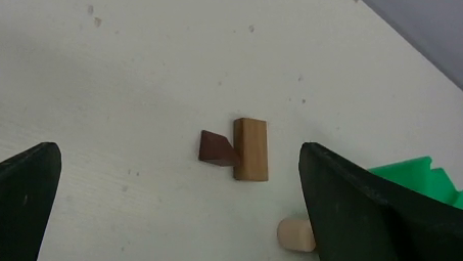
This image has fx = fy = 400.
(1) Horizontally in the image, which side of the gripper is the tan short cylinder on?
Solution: right
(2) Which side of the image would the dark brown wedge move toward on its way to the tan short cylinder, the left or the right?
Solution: right
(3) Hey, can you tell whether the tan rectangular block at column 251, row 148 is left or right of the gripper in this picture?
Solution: right
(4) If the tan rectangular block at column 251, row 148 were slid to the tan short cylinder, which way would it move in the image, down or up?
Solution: down
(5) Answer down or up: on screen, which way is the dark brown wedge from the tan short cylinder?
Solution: up
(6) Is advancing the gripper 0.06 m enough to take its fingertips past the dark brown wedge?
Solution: nope
